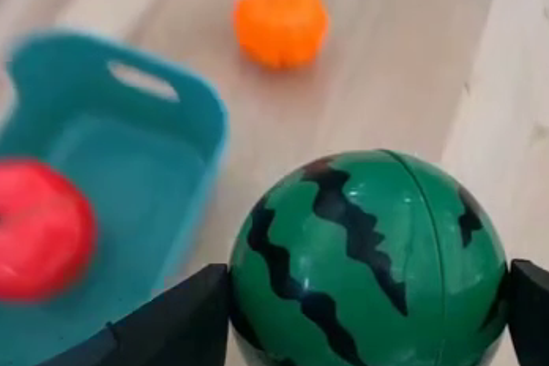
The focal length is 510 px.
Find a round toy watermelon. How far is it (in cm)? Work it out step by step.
Location: (369, 267)
Edges: (234, 290), (497, 290)
Size in pixels = 497 - 234 = 263 px
True size ~ 4.9 cm
Distance from the camera = focal length * true size / size in pixels = 510 * 4.9 / 263 = 9.5 cm
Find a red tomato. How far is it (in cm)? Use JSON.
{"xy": [16, 231], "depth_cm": 19.3}
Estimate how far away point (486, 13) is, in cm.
32.9
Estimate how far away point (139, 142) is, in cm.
26.9
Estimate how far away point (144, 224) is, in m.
0.26
